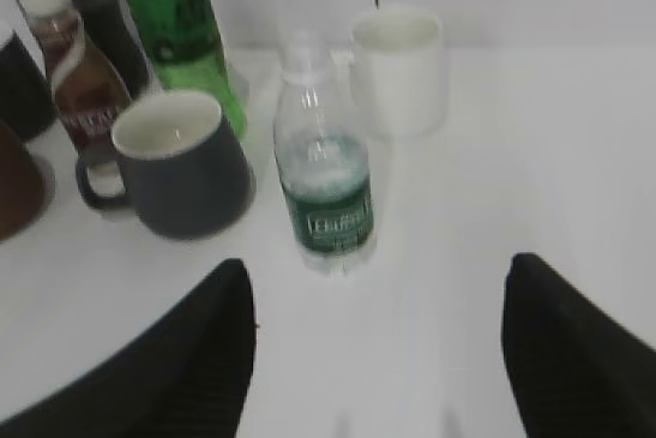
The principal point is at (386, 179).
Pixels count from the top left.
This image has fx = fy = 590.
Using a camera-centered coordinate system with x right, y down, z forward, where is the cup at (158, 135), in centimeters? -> (-17.2, -3.4, 44.8)
